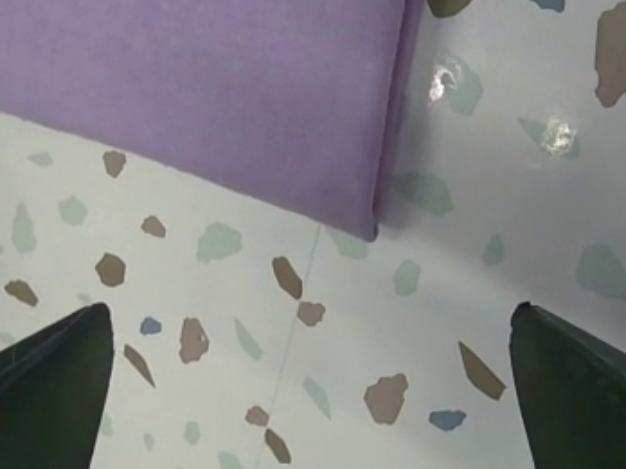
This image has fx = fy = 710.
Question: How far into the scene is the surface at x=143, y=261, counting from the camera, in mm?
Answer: 240

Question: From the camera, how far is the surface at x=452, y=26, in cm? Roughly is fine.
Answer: 16

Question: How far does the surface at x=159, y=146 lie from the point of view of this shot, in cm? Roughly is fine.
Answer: 21

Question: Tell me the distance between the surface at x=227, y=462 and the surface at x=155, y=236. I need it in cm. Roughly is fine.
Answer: 9

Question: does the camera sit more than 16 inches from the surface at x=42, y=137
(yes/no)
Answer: No.

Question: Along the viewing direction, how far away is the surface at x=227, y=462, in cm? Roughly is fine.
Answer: 26

